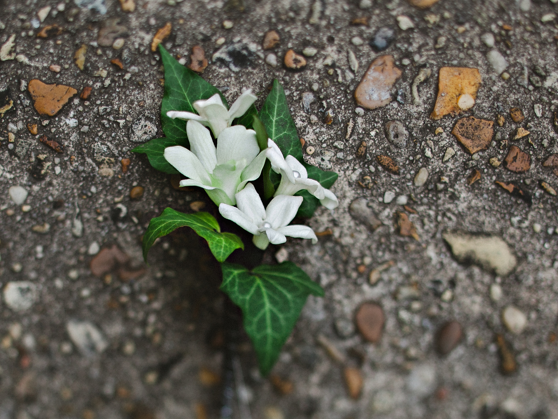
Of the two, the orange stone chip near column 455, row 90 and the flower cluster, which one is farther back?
The orange stone chip
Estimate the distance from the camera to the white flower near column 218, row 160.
Around 18.1 centimeters
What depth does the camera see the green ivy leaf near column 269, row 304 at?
Around 16.8 centimeters
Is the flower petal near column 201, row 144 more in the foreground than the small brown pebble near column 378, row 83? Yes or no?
Yes
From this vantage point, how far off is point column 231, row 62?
Around 21.6 centimeters
